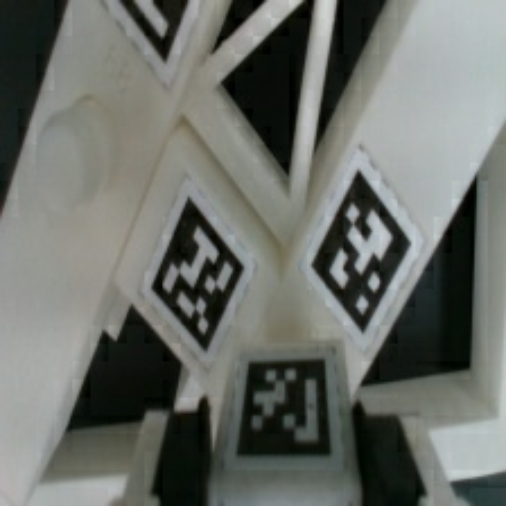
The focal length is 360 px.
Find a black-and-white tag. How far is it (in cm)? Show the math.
Pixel: (197, 278)
Edges: (157, 254), (241, 291)
Apparent size = sqrt((241 - 157)^2 + (291 - 254)^2) = 92 px
Real size ≈ 2.4 cm
Distance = focal length * real size / apparent size = 360 * 2.4 / 92 = 9.4 cm
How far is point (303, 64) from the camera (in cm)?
18.6
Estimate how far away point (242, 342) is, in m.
0.103
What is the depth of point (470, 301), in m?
0.205
